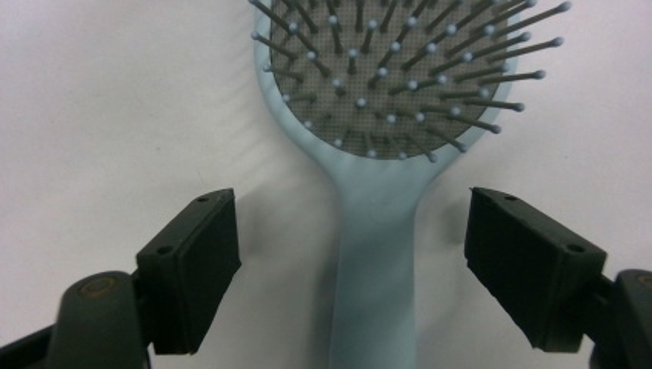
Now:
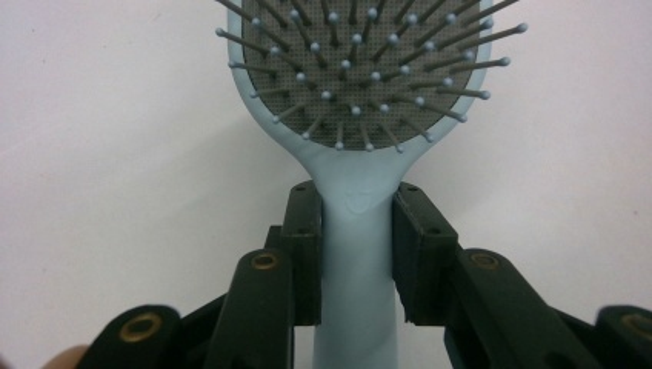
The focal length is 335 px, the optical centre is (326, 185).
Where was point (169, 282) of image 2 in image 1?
[110, 214]
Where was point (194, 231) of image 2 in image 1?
[130, 140]
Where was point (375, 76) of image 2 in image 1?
moved
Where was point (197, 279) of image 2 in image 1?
[148, 207]
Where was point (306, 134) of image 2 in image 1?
moved
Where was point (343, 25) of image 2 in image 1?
moved
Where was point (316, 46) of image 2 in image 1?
moved
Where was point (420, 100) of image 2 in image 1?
moved
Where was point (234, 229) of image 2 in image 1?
[188, 133]
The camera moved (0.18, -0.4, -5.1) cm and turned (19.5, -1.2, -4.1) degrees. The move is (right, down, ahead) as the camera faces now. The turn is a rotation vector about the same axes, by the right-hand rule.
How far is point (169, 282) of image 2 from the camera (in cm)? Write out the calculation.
Same point in image 1: (110, 214)
Lens distortion: small
Corrected for the turn = (110, 214) rotated by (-19.5, 1.2, 4.1) degrees = (96, 319)
Disparity in x = 96 − 169 = -73 px
Pixels from centre = 96 − 326 = -230 px
Depth = (focal length × move right − pixels from centre × move ahead) ÷ disparity = (335 × 0.18 − (-230) × (-5.1)) ÷ (-73) = (60.3 − 1173) ÷ (-73) = -1112.7 ÷ (-73) = 15.2 cm
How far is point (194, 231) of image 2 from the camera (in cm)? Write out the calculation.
Same point in image 1: (130, 140)
Lens distortion: small
Corrected for the turn = (130, 140) rotated by (-19.5, 1.2, 4.1) degrees = (138, 241)
Disparity in x = 138 − 194 = -56 px
Pixels from centre = 138 − 326 = -188 px
Depth = (focal length × move right − pixels from centre × move ahead) ÷ disparity = (335 × 0.18 − (-188) × (-5.1)) ÷ (-56) = (60.3 − 958.8) ÷ (-56) = -898.5 ÷ (-56) = 16.0 cm
